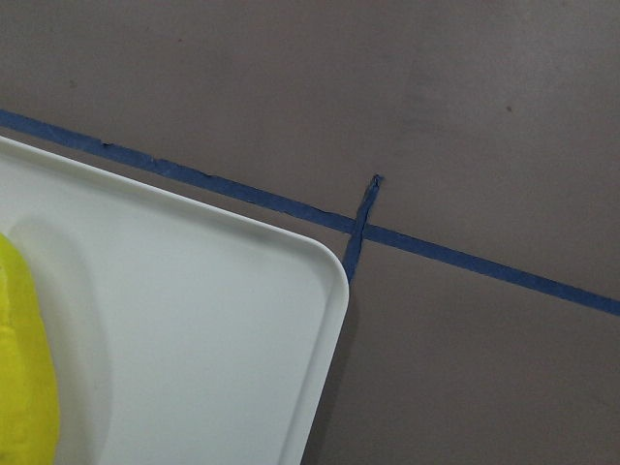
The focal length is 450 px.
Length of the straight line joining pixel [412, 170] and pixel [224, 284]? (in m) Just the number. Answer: 0.141
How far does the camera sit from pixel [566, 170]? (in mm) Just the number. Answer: 310
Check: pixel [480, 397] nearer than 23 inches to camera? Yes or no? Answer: yes
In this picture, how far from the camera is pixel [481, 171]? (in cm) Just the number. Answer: 30.2
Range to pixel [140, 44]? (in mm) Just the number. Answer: 282
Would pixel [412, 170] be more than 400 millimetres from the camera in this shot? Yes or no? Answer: no
